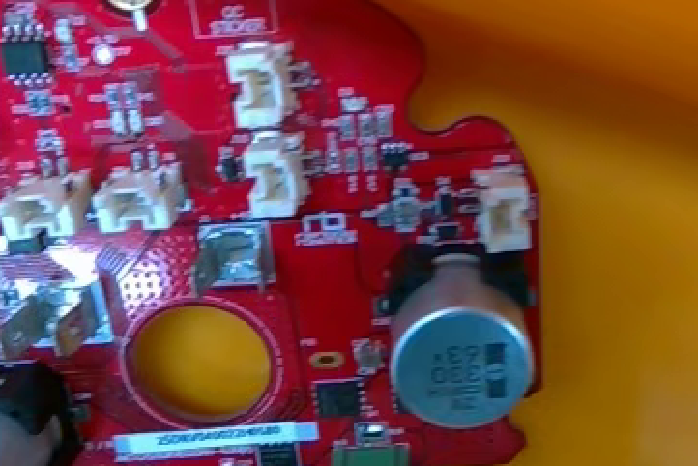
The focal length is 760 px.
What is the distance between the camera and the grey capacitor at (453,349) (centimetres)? 8.5 cm
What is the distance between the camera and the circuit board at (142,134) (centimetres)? 9.1 cm
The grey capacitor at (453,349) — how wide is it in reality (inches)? 0.7 in
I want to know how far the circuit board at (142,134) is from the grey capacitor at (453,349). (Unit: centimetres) 4.5 cm
